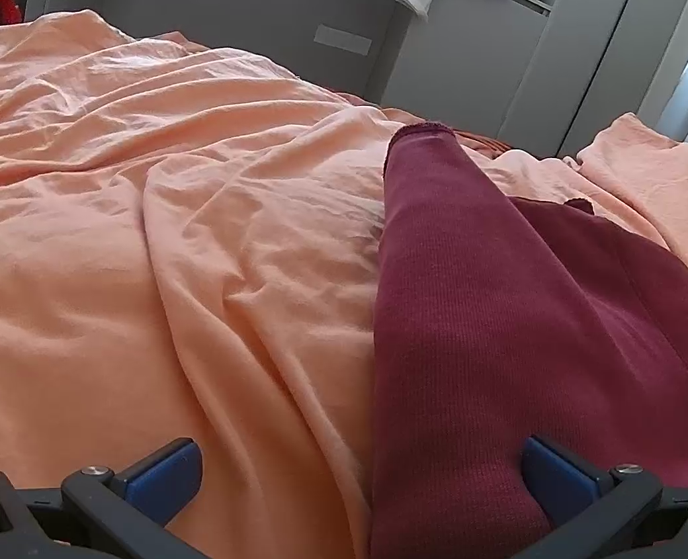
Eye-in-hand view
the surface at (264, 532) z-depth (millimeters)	139
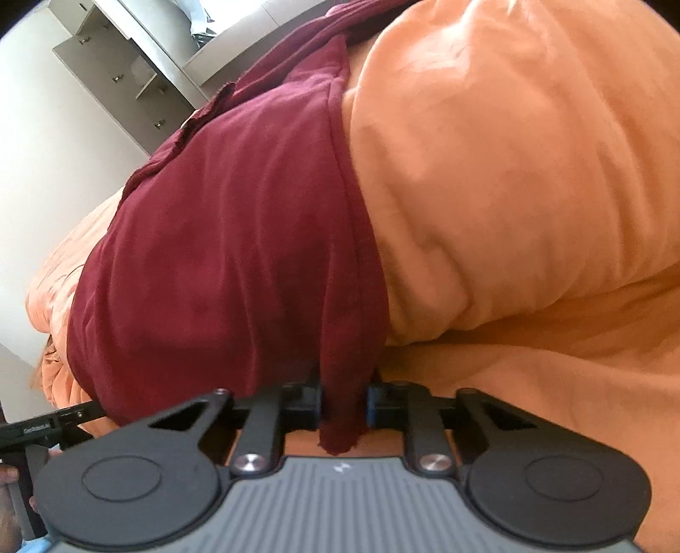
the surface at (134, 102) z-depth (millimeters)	1615
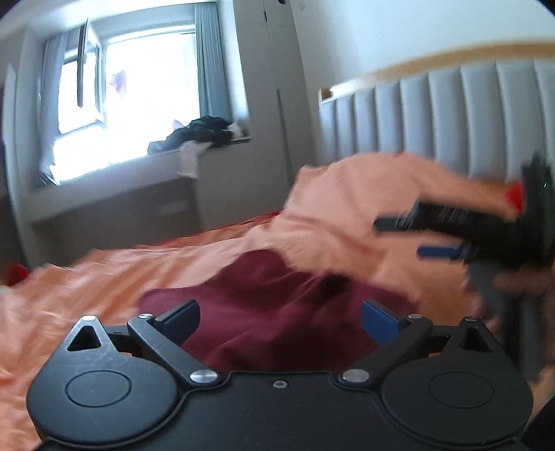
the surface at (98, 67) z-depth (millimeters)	1571
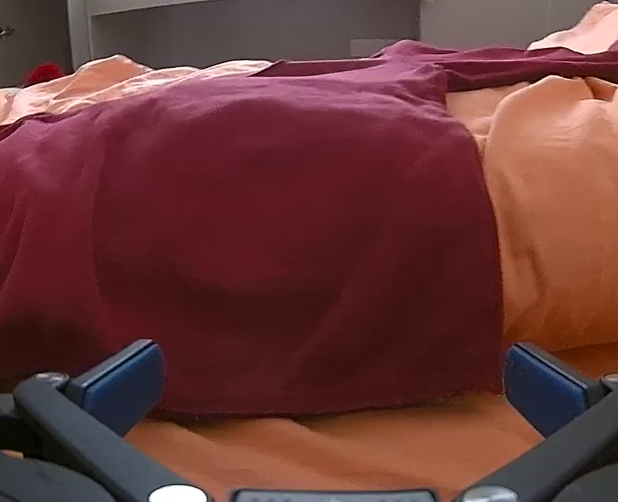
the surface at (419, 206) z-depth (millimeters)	289
